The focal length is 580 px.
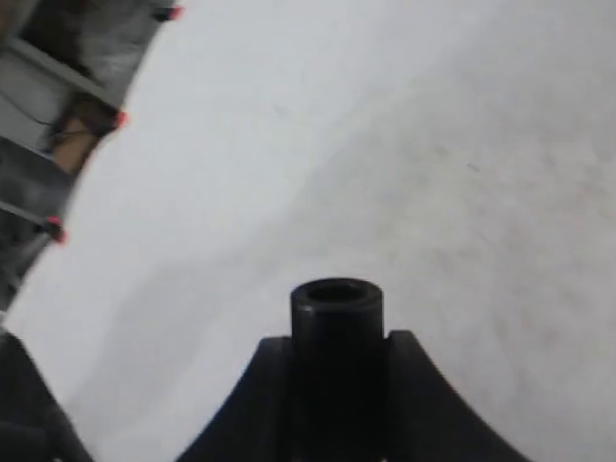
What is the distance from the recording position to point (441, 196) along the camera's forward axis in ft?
0.948

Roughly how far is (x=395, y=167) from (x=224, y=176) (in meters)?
0.154

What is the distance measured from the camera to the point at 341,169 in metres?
0.345

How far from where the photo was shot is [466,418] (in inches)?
3.32

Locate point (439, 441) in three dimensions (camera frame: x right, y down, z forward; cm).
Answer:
(1.8, 2.8, 8.0)

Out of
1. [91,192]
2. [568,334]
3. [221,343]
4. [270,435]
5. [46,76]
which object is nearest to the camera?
[270,435]

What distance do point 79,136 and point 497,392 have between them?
1.751 m

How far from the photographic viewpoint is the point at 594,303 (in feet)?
0.737

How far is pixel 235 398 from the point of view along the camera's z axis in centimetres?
9.3

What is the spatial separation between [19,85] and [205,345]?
163.3cm

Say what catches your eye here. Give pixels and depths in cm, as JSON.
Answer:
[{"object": "black sleeve", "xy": [337, 310], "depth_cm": 10.3}]

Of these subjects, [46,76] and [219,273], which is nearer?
[219,273]

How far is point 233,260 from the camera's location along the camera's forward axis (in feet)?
1.261

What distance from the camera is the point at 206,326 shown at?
38.0 centimetres

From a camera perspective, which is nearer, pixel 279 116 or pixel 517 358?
pixel 517 358

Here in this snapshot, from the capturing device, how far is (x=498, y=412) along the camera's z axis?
236mm

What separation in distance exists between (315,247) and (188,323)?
4.44 inches

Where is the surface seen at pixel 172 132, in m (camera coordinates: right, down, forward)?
(-0.116, -0.084, 0.497)
